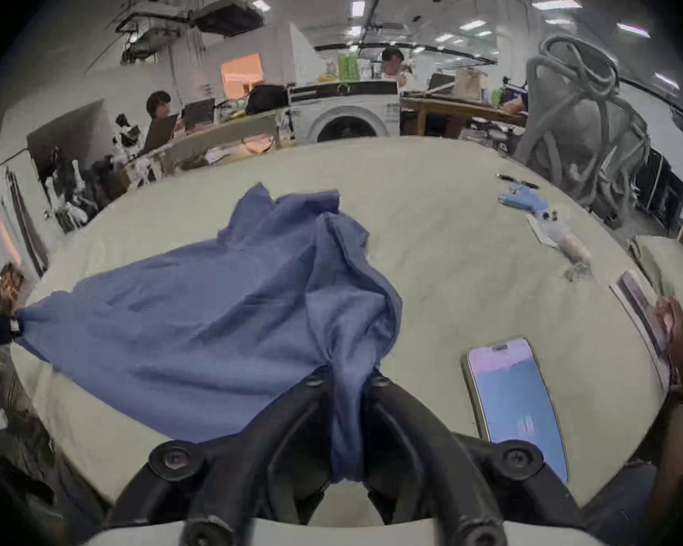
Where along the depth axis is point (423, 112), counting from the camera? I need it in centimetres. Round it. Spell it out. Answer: one hundred centimetres
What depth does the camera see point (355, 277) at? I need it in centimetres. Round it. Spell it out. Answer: twenty centimetres
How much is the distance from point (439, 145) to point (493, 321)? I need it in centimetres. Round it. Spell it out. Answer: seventy-eight centimetres
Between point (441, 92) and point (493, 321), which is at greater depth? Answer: point (441, 92)
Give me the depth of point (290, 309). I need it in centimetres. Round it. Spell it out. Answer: nineteen centimetres
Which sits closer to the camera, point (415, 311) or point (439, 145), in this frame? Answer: point (415, 311)
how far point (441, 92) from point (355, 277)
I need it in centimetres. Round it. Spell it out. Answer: one hundred thirty-four centimetres
